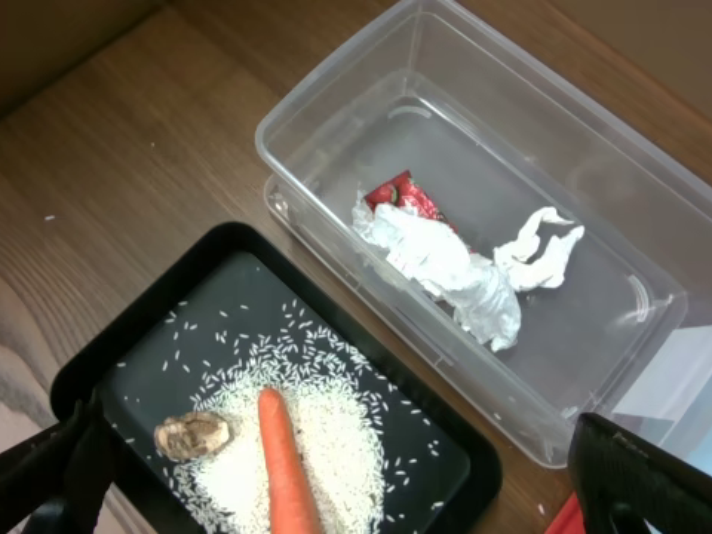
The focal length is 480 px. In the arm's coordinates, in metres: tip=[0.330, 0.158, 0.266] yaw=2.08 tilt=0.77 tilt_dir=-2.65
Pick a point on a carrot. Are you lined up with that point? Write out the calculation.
Carrot: at (285, 506)
Spot straight below the gripper: (330, 430)
Gap right in the picture ≈ -0.029 m
Gap up in the picture ≈ -0.048 m
Picture right, in the arm's axes = (cos(yaw), sin(yaw)) = (cos(2.08), sin(2.08)) = (-0.487, 0.873)
Picture up, in the arm's axes = (-sin(yaw), cos(yaw)) = (-0.873, -0.487)
Move = gap right * picture right + gap up * picture up = -0.029 * (-0.487, 0.873) + (-0.048) * (-0.873, -0.487) = (0.056, -0.002) m
Goal = tip + move = (0.330, 0.158) + (0.056, -0.002) = (0.386, 0.156) m
Length of the move = sqrt(0.056^2 + (-0.002)^2) = 0.056 m
Lined up (within 0.02 m)? 0.056 >= 0.02, so no
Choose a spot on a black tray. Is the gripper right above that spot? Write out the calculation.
Black tray: at (232, 273)
Spot straight below the gripper: (330, 430)
Gap right in the picture ≈ -0.082 m
Gap up in the picture ≈ 0.120 m
Picture right, in the arm's axes = (cos(yaw), sin(yaw)) = (cos(2.08), sin(2.08)) = (-0.487, 0.873)
Picture up, in the arm's axes = (-sin(yaw), cos(yaw)) = (-0.873, -0.487)
Move = gap right * picture right + gap up * picture up = -0.082 * (-0.487, 0.873) + 0.120 * (-0.873, -0.487) = (-0.065, -0.130) m
Goal = tip + move = (0.330, 0.158) + (-0.065, -0.130) = (0.265, 0.028) m
Length of the move = sqrt((-0.065)^2 + (-0.130)^2) = 0.145 m
Lined up (within 0.02 m)? 0.145 >= 0.02, so no
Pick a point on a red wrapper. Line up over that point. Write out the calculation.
Red wrapper: at (401, 193)
Spot straight below the gripper: (330, 430)
Gap right in the picture ≈ 0.054 m
Gap up in the picture ≈ 0.184 m
Picture right, in the arm's axes = (cos(yaw), sin(yaw)) = (cos(2.08), sin(2.08)) = (-0.487, 0.873)
Picture up, in the arm's axes = (-sin(yaw), cos(yaw)) = (-0.873, -0.487)
Move = gap right * picture right + gap up * picture up = 0.054 * (-0.487, 0.873) + 0.184 * (-0.873, -0.487) = (-0.187, -0.042) m
Goal = tip + move = (0.330, 0.158) + (-0.187, -0.042) = (0.143, 0.116) m
Length of the move = sqrt((-0.187)^2 + (-0.042)^2) = 0.192 m
Lined up to begin with (within 0.02 m)? 0.192 >= 0.02, so no
